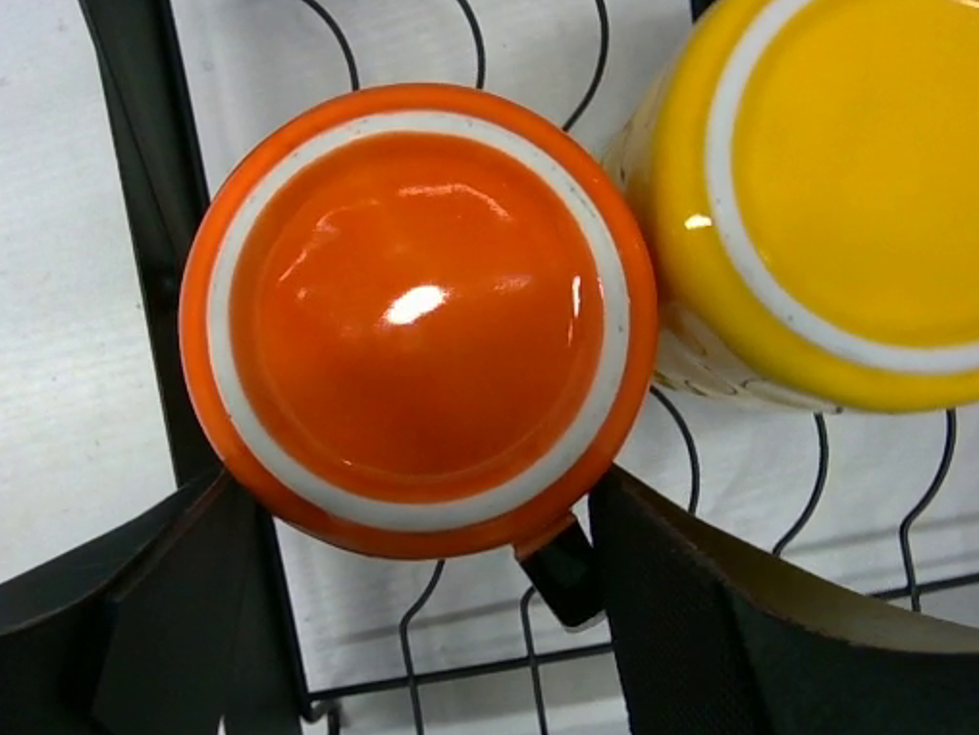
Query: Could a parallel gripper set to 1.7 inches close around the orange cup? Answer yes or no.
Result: no
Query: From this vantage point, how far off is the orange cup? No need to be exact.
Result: It's 5 inches away.
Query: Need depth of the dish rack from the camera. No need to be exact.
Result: The depth is 9 inches.
